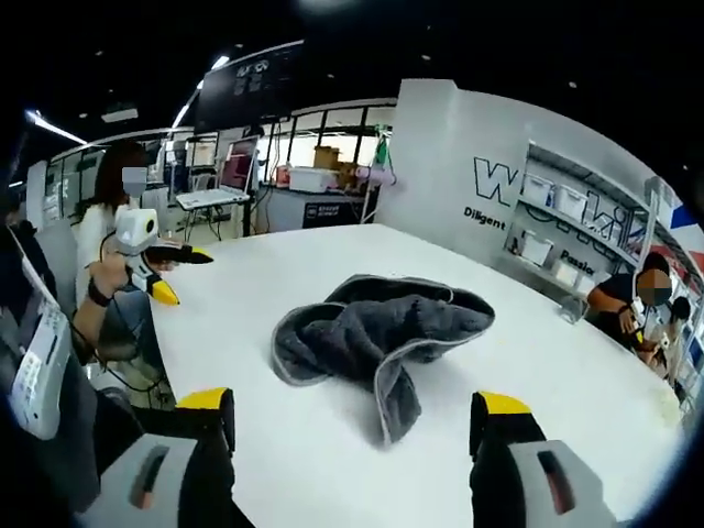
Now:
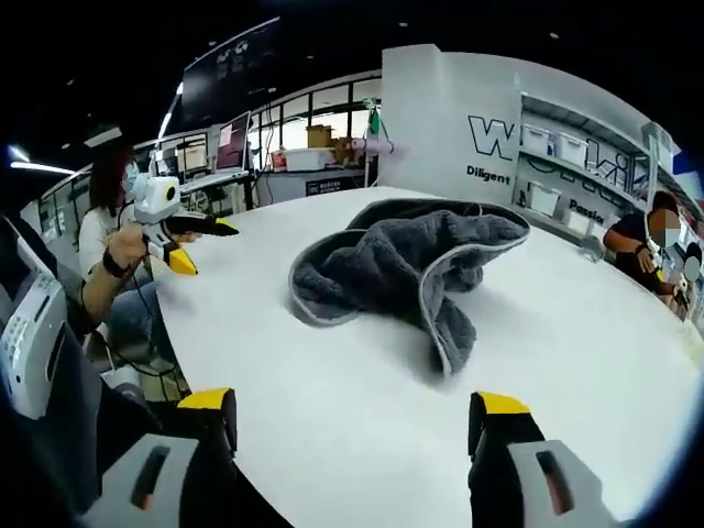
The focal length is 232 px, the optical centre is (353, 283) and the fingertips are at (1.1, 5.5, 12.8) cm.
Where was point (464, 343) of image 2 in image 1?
[408, 418]
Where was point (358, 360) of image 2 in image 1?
[320, 419]
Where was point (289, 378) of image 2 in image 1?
[264, 426]
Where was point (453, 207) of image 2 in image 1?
[426, 291]
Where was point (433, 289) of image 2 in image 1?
[390, 372]
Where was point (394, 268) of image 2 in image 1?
[360, 348]
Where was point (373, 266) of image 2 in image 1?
[343, 344]
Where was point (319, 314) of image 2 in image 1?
[293, 374]
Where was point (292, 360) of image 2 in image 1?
[267, 411]
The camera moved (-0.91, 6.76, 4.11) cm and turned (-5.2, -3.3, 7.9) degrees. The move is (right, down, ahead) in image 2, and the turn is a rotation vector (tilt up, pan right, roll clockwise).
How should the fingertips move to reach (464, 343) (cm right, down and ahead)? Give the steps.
Match in image 1: (408, 418)
Lens distortion: too large to triangulate
Depth by eye ≈ 19.7 cm
Right of the camera ≈ 10.5 cm
Down from the camera ≈ 5.7 cm
Offset = (right, down, depth) - fingertips = (10.5, 5.7, 19.7) - (1.1, 5.5, 12.8) = (9.4, 0.2, 6.9) cm
Between the fingers? no
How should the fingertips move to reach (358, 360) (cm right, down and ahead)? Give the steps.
Match in image 1: (320, 419)
Lens distortion: too large to triangulate
Depth by eye ≈ 21.2 cm
Right of the camera ≈ 0.4 cm
Down from the camera ≈ 7.3 cm
Offset = (right, down, depth) - fingertips = (0.4, 7.3, 21.2) - (1.1, 5.5, 12.8) = (-0.7, 1.8, 8.4) cm
Between the fingers? no
